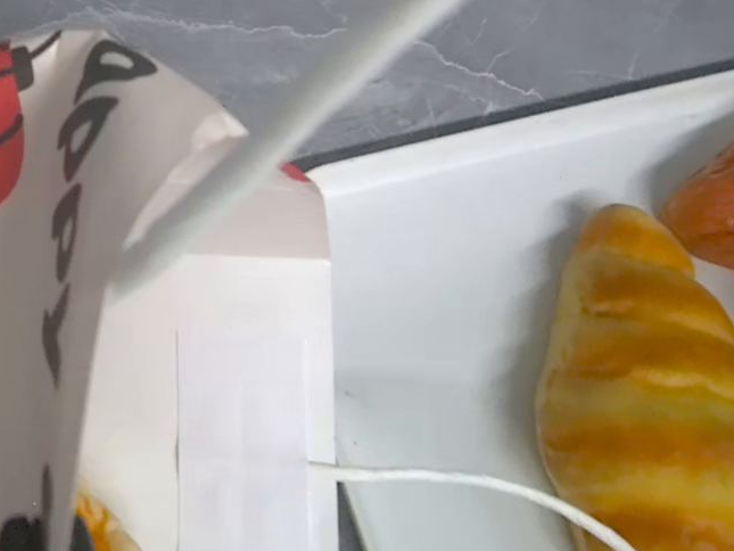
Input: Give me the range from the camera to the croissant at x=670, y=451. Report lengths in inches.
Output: The croissant at x=670, y=451 sits about 11.8 inches away.
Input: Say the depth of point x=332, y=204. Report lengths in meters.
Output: 0.335 meters or so.
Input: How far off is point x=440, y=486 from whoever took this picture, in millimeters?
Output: Maybe 317 millimeters.
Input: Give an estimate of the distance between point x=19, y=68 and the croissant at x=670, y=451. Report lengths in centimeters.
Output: About 23.4 centimeters.
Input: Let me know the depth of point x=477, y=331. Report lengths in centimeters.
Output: Close to 34.1 centimeters.
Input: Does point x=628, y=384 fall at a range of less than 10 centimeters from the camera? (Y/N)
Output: N.
